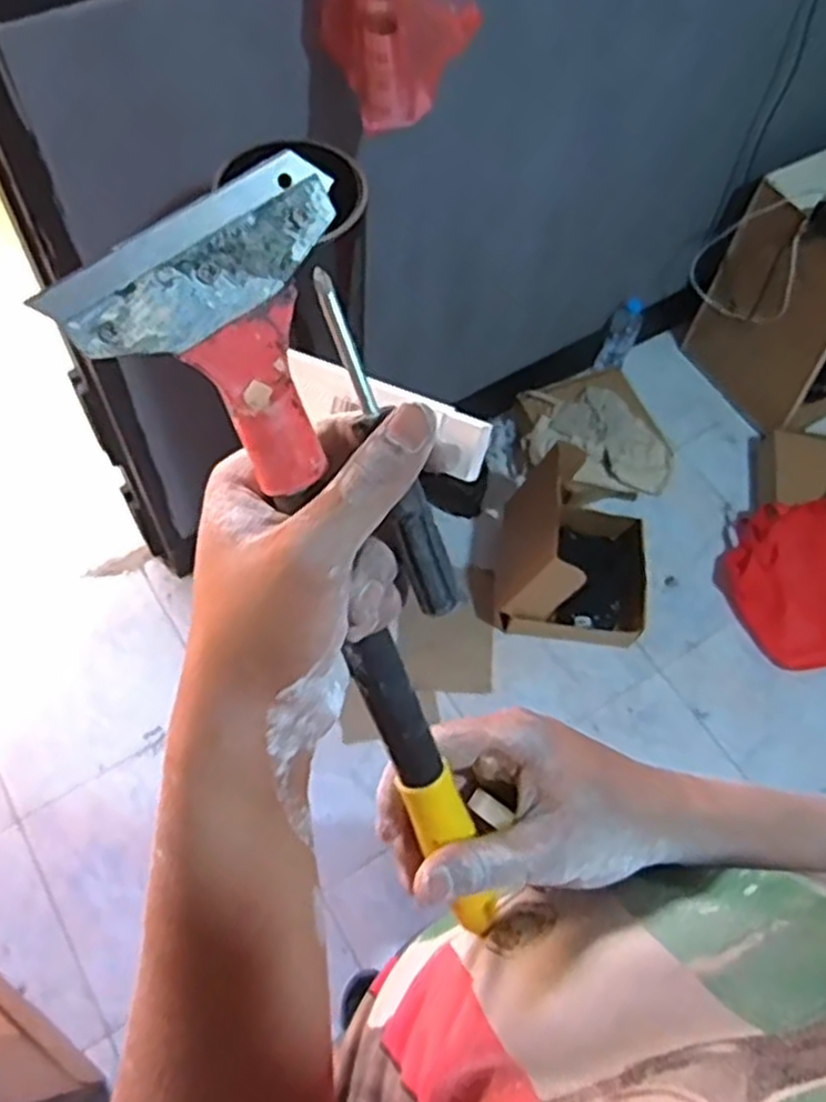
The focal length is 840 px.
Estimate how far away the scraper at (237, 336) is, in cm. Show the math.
Edges: (64, 275), (469, 839)
Actual size: about 28.1 cm
Apparent size = sqrt((469 - 64)^2 + (839 - 275)^2) = 694 px
Distance from the camera = focal length * actual size / apparent size = 840 * 28.1 / 694 = 34.0 cm
